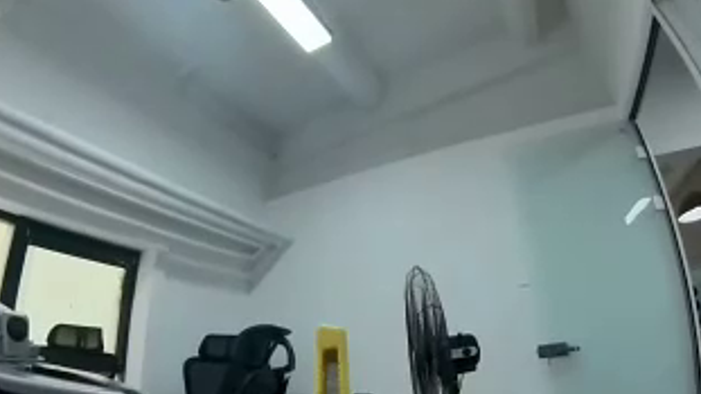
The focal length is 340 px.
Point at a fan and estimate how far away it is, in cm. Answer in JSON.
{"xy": [438, 356], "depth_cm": 133.3}
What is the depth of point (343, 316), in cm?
254.1
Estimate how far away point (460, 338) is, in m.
1.35
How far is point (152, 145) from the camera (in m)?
2.44
